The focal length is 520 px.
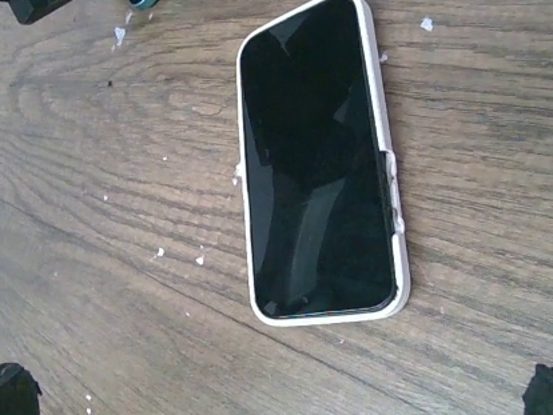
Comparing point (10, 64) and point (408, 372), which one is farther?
point (10, 64)

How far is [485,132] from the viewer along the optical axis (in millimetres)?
207

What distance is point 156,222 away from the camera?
12.36 inches

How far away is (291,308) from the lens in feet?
0.766

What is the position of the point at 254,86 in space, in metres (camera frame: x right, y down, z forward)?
(-0.011, -0.062, 0.267)

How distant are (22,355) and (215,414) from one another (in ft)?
0.639

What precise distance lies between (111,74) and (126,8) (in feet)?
0.155

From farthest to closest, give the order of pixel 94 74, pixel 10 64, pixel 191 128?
pixel 10 64, pixel 94 74, pixel 191 128

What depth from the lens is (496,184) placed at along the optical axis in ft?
0.661

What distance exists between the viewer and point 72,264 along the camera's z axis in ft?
1.181

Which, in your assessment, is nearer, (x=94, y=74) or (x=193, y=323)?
(x=193, y=323)

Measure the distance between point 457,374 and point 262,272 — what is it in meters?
0.095

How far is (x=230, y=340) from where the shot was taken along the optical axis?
26.8cm

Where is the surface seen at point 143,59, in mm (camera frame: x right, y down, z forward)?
(-88, -98, 345)

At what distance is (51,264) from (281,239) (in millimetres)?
214

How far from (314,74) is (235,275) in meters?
0.109

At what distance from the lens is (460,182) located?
21.0 cm

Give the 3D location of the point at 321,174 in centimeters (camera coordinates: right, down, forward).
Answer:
(2.0, -1.5, 23.5)

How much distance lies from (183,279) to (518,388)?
17.8 centimetres

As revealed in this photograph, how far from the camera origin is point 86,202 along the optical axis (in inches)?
14.19

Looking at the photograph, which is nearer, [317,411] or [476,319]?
[476,319]

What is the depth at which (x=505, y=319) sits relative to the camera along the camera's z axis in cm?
19.2

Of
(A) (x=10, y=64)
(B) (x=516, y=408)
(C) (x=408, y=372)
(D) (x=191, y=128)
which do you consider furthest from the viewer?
(A) (x=10, y=64)
